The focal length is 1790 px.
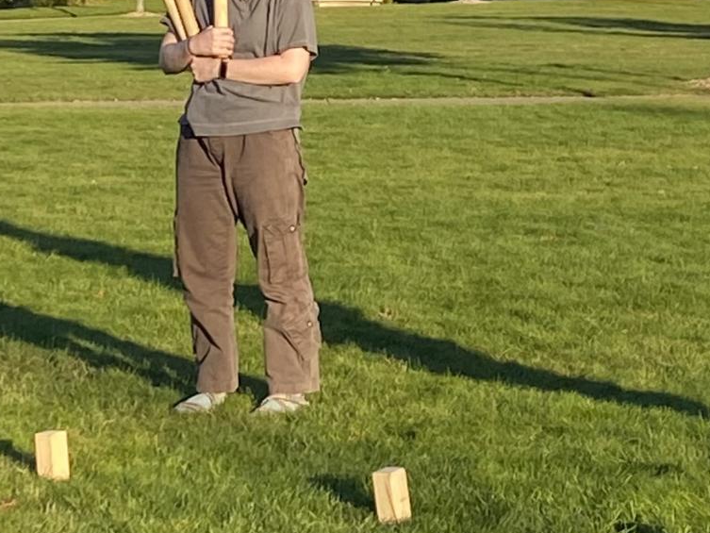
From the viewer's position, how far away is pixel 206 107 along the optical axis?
5928 mm

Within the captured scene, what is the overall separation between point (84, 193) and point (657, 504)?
807cm

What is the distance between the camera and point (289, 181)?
19.7 ft

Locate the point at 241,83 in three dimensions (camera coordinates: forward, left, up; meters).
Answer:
(5.86, 0.37, 0.60)

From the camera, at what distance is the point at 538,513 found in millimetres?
4711

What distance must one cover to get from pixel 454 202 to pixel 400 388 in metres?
5.39

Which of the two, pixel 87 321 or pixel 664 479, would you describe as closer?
pixel 664 479

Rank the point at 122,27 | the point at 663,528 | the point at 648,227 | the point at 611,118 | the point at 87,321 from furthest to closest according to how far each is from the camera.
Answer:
1. the point at 122,27
2. the point at 611,118
3. the point at 648,227
4. the point at 87,321
5. the point at 663,528

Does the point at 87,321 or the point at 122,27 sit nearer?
the point at 87,321

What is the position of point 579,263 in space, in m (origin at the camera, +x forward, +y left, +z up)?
(9.06, -1.14, 0.02)

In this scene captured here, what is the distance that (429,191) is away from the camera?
40.3 ft

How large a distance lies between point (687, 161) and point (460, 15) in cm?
3642

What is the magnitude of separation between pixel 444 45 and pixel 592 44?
2817 mm

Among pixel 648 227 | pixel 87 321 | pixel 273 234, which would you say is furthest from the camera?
pixel 648 227

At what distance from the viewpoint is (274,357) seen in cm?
605

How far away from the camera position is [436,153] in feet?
48.7

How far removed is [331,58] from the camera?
2967 centimetres

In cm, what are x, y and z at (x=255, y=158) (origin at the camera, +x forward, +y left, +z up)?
(595, 33, 36)

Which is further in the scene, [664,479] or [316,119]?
[316,119]

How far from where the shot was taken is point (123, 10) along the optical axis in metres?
56.5

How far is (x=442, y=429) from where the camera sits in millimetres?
5737

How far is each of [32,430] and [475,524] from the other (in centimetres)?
181

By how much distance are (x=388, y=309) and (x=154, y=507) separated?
10.2ft
